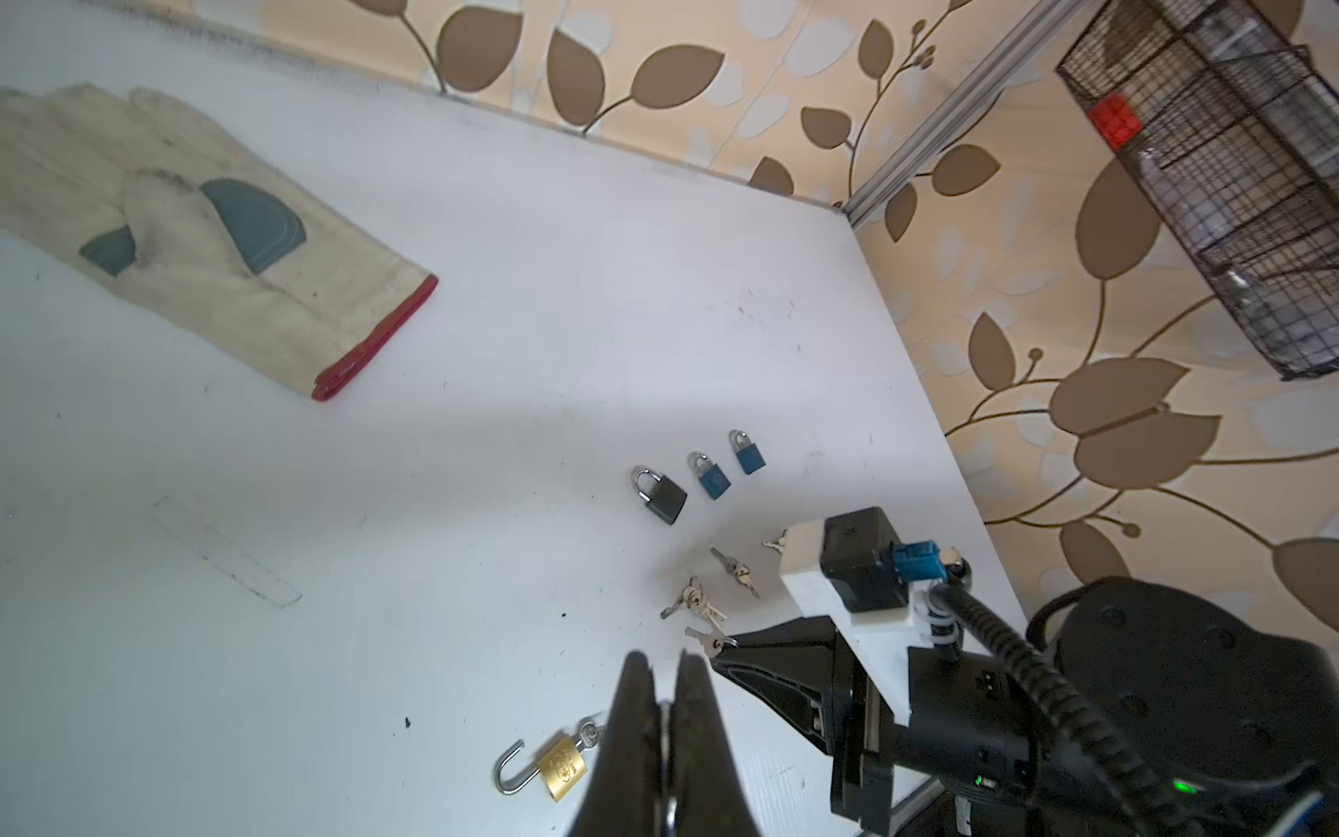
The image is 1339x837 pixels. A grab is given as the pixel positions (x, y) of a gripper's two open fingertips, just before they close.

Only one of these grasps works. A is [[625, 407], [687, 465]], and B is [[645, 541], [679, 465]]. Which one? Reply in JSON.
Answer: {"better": "B", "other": "misses"}

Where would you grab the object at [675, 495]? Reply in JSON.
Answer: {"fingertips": [[641, 481], [685, 520]]}

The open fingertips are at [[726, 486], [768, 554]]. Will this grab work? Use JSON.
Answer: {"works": false, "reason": "finger_hits_object"}

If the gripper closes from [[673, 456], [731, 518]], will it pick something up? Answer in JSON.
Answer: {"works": true}

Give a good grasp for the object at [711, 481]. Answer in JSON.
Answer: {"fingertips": [[692, 442], [727, 511]]}

